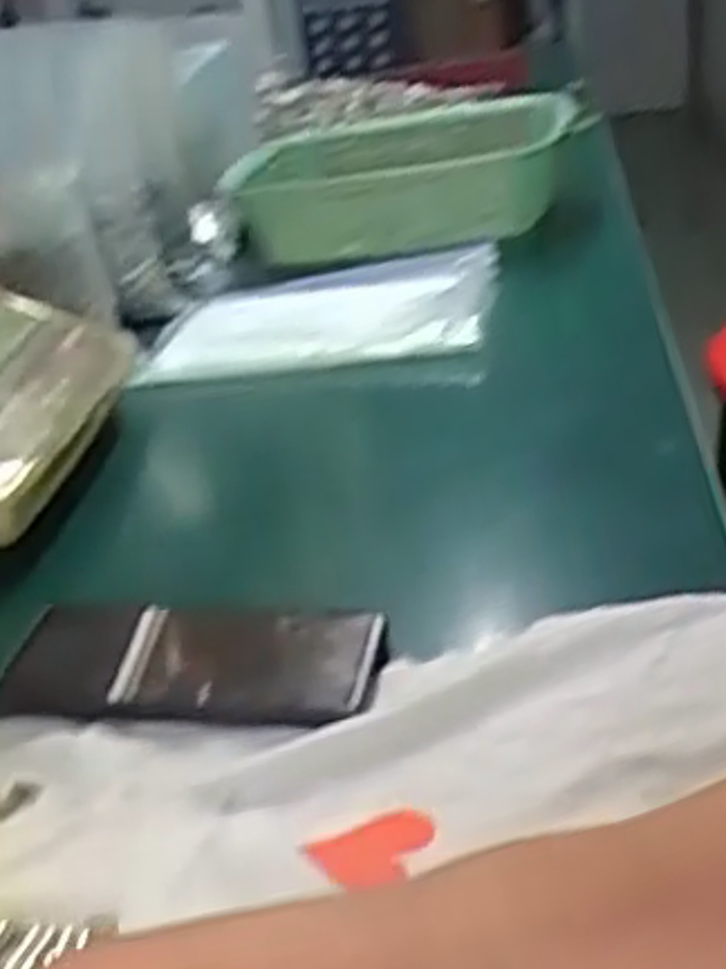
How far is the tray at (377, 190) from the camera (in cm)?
114.2
